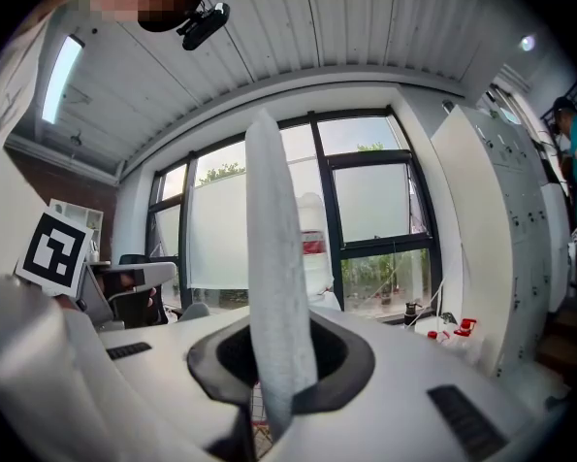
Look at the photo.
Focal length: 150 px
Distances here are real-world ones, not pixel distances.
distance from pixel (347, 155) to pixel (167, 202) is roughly 2.33 m
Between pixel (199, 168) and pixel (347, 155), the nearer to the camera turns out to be pixel (347, 155).
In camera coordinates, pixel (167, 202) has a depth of 1.69 m.
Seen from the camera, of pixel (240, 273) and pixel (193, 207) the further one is pixel (193, 207).
